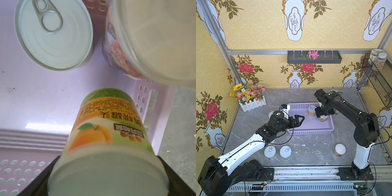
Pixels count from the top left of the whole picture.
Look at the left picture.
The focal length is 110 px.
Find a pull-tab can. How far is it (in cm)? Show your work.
Location: (54, 33)
Edge pixels: (17, 35), (92, 35)
Size in pixels = 92 − 17 = 75 px
Physical size ≈ 7.8 cm
Depth = focal length × physical size ÷ size in pixels = 110 × 7.8 ÷ 75 = 11.4 cm
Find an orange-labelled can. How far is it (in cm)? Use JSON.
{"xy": [107, 134], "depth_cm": 6.9}
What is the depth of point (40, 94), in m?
0.189
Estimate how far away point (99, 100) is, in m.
0.109
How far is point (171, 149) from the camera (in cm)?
25.0
